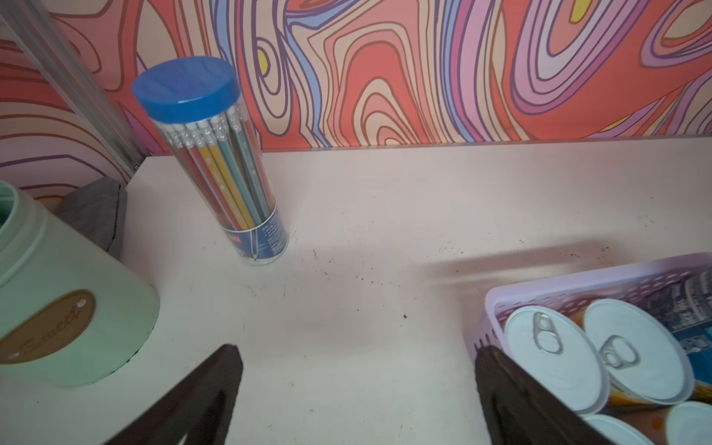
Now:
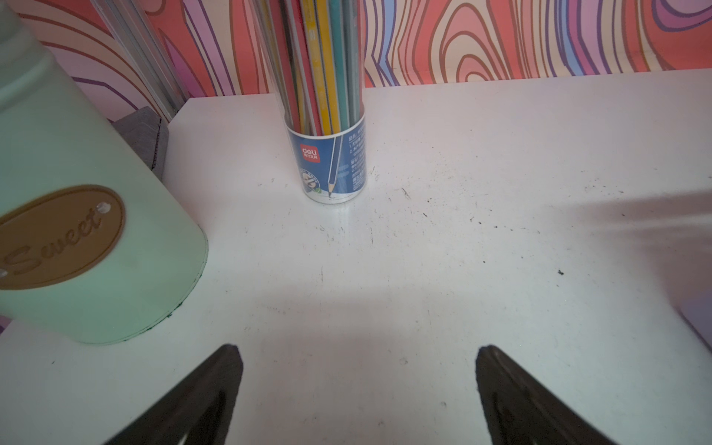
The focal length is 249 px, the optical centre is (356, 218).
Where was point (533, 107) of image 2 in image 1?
[425, 175]
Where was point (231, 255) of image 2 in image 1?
[177, 310]
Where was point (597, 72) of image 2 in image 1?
[484, 140]
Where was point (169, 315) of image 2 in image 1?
[128, 360]
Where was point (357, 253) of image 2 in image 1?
[272, 305]
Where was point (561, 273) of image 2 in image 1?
[405, 316]
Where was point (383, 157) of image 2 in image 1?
[304, 221]
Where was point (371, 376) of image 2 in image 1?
[268, 395]
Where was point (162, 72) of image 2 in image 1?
[121, 135]
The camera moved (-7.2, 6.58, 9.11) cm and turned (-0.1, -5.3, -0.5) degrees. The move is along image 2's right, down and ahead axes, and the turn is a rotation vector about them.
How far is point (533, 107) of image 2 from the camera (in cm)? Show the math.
Match in image 1: (425, 175)
Lens distortion: small
Without the rotation = (425, 175) rotated by (0.1, 5.3, 0.5) degrees = (451, 174)
Disparity in x = 451 − 533 = -82 px
Pixels from centre = 451 − 356 = 95 px
Depth = (focal length × move right − pixels from centre × move ahead) / disparity = (249 × (-7.2) − 95 × 9.11) / (-82) = (-1792.8 − 865.45) / (-82) = -2658.25 / (-82) = 32.4 cm
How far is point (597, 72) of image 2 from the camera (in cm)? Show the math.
Match in image 1: (484, 140)
Lens distortion: small, but non-square pixels can throw off triangulation
Estimated depth ≈ 38.9 cm
